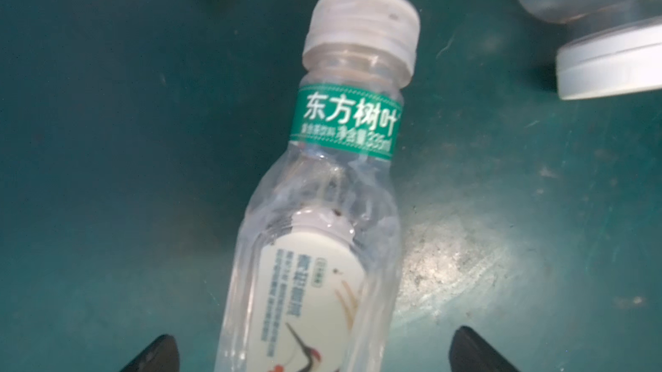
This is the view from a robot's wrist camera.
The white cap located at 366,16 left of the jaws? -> No
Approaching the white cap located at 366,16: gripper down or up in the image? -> Up
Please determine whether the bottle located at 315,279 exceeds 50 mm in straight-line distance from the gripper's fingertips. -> No
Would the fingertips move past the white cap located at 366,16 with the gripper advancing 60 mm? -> Yes
